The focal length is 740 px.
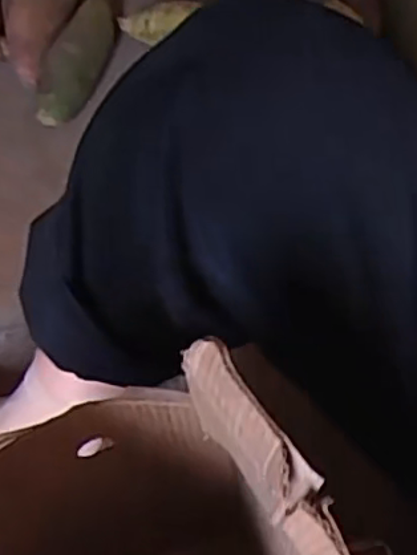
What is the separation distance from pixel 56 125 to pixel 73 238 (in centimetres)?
46.6

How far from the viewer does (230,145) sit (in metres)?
0.33

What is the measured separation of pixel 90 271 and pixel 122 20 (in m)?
0.57

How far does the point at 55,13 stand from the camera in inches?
33.96

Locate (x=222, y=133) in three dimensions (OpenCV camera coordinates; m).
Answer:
(0.007, -0.060, 0.325)

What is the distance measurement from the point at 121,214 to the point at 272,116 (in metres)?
0.10

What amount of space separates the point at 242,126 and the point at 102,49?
600 mm

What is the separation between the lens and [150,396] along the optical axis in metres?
0.32

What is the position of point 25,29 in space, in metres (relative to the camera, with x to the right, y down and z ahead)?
(-0.197, -0.265, 0.865)

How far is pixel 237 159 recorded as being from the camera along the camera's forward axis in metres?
0.33

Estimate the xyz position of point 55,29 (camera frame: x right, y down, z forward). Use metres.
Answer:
(-0.165, -0.266, 0.864)

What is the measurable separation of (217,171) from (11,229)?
1.677 ft

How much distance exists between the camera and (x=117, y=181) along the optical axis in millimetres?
381

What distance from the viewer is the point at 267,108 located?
316mm

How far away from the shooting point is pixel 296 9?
1.071ft

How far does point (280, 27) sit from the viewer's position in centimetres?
31.7

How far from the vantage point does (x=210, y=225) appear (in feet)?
1.14
